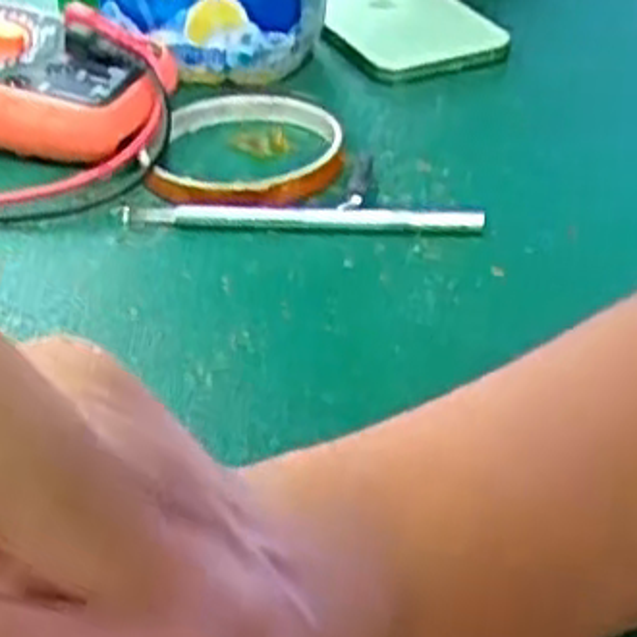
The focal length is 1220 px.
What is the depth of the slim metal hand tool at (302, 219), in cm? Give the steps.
Opposite edges: (119, 214), (486, 221)
Real size across the line of sight ~ 13.4 cm
Size in pixels = sqrt((486 - 119)**2 + (221 - 214)**2) = 367 px
Distance = focal length * real size / size in pixels = 1220 * 13.4 / 367 = 44.5 cm
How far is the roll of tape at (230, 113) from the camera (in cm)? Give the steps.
Opposite edges: (150, 171), (341, 171)
Real size across the line of sight ~ 7.6 cm
Size in pixels = 341 - 150 = 191 px
Distance = focal length * real size / size in pixels = 1220 * 7.6 / 191 = 48.5 cm
